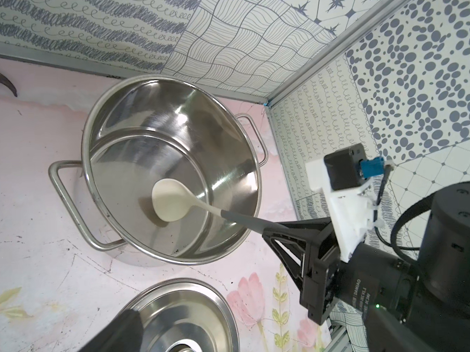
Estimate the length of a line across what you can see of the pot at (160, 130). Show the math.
Physical size ≈ 26.4 cm
Edges: (81, 154), (261, 186)
Apparent size = √((261 - 81)² + (186 - 154)²) = 183 px
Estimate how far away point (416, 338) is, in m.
0.076
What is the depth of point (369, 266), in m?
0.203
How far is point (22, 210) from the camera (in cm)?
33.3
